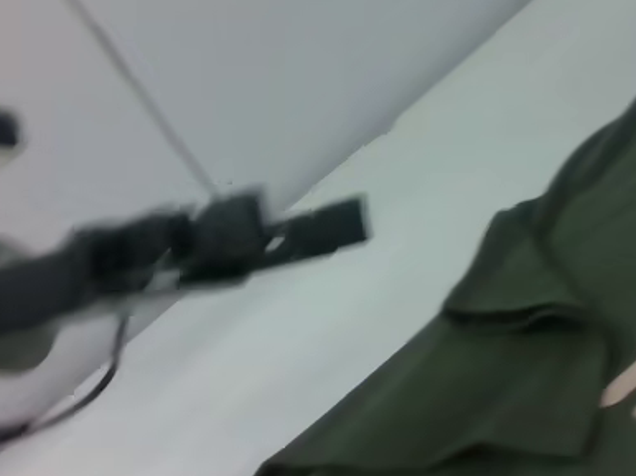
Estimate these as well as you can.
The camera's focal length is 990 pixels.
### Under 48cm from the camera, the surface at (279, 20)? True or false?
false

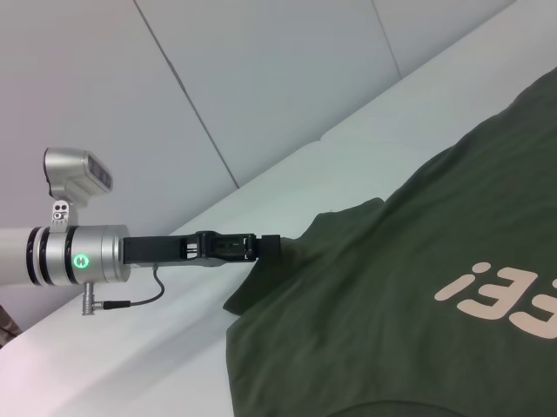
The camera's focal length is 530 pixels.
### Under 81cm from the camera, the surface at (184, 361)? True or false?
true

